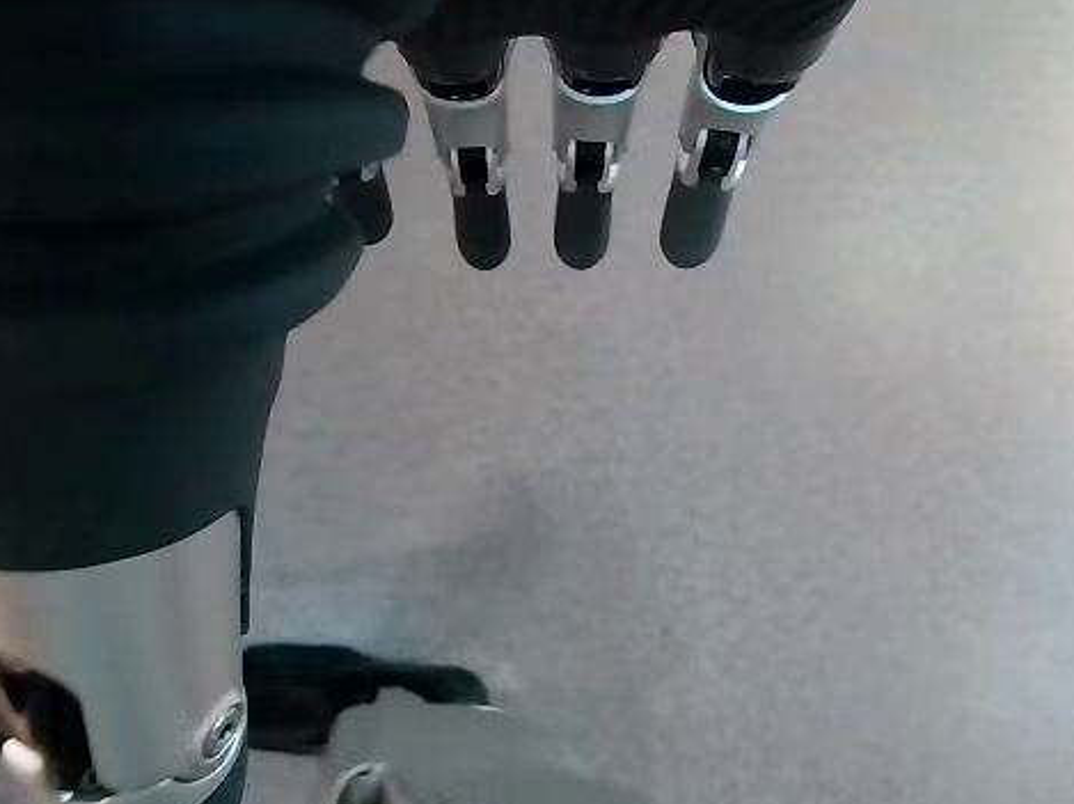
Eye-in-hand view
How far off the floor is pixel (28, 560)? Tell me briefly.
Its height is 18.8in.
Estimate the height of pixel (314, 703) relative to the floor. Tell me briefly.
It's 1.1in up.
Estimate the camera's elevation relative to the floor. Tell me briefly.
It's 22.4in up.
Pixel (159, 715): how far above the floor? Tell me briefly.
It's 17.7in up.
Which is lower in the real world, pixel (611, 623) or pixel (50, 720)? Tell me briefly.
Pixel (611, 623) is lower.
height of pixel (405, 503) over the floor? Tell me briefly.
Its height is 0.0in.
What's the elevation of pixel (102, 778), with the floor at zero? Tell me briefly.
It's 17.5in up.
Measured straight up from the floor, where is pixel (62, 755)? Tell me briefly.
It's 17.8in up.
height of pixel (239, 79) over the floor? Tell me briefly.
It's 20.3in up.
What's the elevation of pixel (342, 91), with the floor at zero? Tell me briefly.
Its height is 20.0in.
